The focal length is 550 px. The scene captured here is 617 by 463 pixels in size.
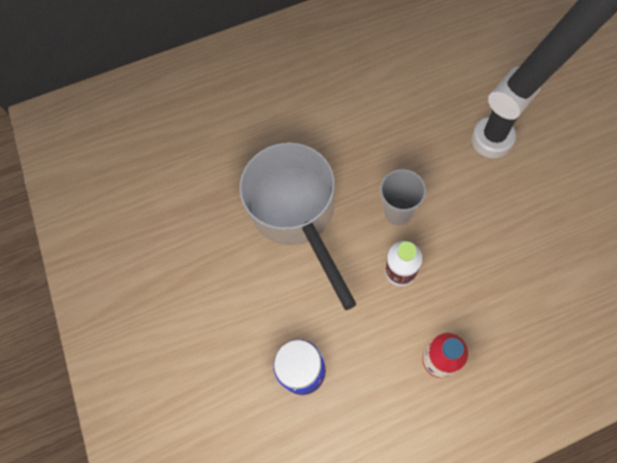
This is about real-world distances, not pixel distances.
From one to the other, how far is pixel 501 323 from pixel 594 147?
0.413m

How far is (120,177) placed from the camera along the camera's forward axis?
1.124m

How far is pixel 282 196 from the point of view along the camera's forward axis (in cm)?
108.0

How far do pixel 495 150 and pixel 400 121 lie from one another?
0.200m

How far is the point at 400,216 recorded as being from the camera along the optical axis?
0.980 metres

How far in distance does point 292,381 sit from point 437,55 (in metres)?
0.753

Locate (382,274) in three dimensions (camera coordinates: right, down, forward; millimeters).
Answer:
(136, 79, 1017)

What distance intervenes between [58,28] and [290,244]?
613 mm

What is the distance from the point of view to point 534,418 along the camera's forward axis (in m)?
0.916

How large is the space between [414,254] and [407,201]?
0.183 meters

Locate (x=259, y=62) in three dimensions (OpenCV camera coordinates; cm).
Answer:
(-10.7, -37.1, 119.8)

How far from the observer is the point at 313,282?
1.022 m

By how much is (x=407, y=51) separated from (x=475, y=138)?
0.266 metres

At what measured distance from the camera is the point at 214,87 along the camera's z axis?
1184mm

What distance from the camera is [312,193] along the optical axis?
3.536 ft

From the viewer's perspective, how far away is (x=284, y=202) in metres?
1.075

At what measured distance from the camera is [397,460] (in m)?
0.911

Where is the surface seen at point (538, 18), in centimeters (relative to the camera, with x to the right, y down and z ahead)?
(51.2, -47.6, 118.9)
